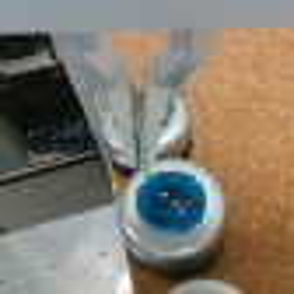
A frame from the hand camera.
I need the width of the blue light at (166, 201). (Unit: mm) 38 mm
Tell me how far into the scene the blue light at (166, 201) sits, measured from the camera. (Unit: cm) 21.3 cm
